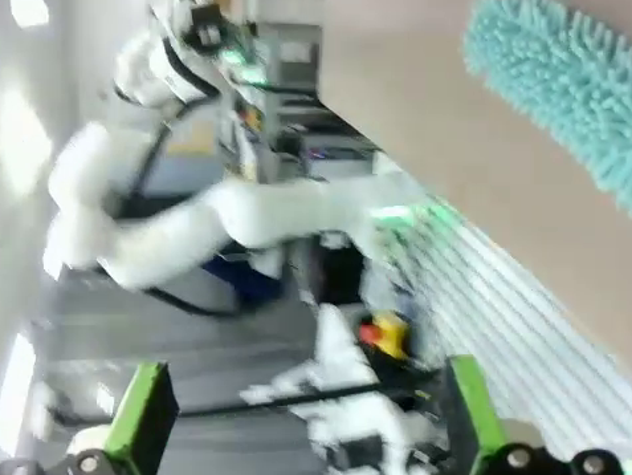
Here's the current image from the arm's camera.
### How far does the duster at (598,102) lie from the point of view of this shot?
318 millimetres

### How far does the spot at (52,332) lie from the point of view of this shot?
3955 millimetres

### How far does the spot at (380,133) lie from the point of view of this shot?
787 millimetres

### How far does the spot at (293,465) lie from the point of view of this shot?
3249 millimetres

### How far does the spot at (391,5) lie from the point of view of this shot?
697 millimetres

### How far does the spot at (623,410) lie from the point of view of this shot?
477 millimetres

